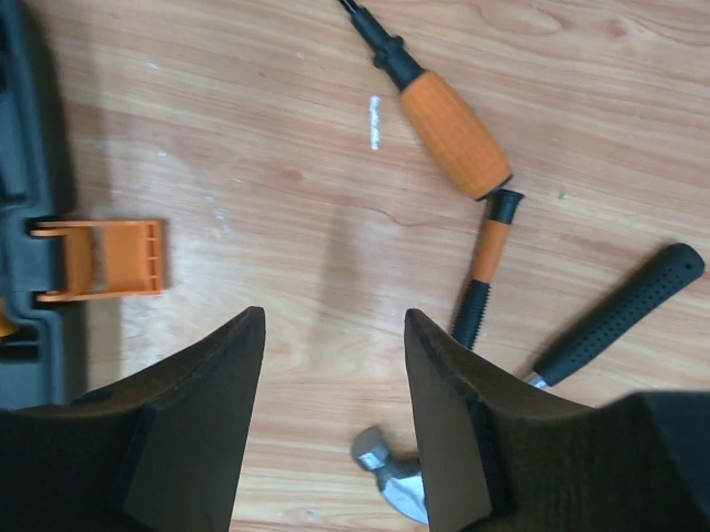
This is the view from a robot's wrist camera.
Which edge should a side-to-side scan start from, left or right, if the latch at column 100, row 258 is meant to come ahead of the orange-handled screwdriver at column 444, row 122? left
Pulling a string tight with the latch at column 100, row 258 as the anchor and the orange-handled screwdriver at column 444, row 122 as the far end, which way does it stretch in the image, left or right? right
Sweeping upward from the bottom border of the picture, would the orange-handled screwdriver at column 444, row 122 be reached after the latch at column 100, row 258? yes
